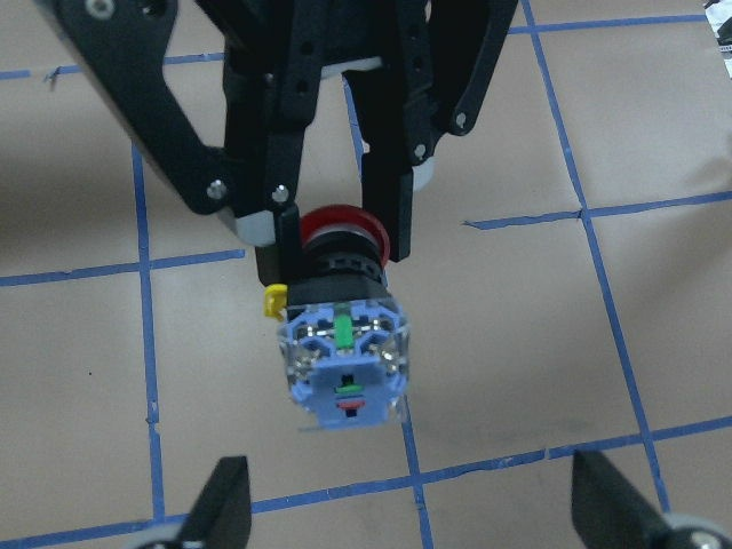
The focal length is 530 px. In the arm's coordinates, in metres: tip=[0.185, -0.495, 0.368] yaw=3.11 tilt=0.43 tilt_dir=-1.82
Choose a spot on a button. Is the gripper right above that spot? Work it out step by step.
Button: at (343, 356)
Spot straight below the gripper: (348, 452)
Offset right in the picture ≈ -0.019 m
Offset up in the picture ≈ 0.030 m
Picture right, in the arm's axes = (cos(yaw), sin(yaw)) = (cos(3.11), sin(3.11)) = (-1.000, 0.032)
Picture up, in the arm's axes = (-sin(yaw), cos(yaw)) = (-0.032, -1.000)
Move = offset right × picture right + offset up × picture up = -0.019 × (-1.000, 0.032) + 0.030 × (-0.032, -1.000) = (0.018, -0.031) m
Target = tip + move = (0.185, -0.495) + (0.018, -0.031) = (0.203, -0.526) m
Length of the move = √(0.018² + (-0.031)²) = 0.036 m
Lined up (within 0.02 m)? 0.036 ≥ 0.02, so no
